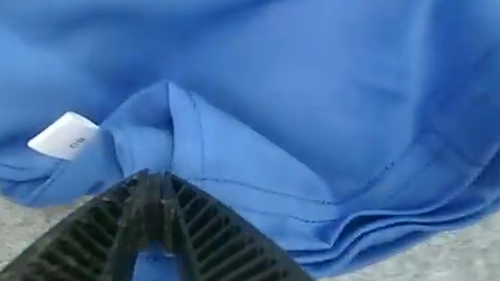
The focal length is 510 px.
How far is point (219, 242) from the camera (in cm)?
10.5
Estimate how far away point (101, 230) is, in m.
0.107
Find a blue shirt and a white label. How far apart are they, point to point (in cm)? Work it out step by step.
Blue shirt: pixel (208, 2), depth: about 15.6 cm
White label: pixel (64, 137), depth: about 16.5 cm
Gap across the image: about 6.2 cm
Depth gap = 16.5 - 15.6 = 0.9 cm
Straight-line distance = sqrt(gap across the image^2 + depth gap^2) = sqrt(6.2^2 + 0.9^2) = 6.3 cm
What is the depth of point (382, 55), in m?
0.166
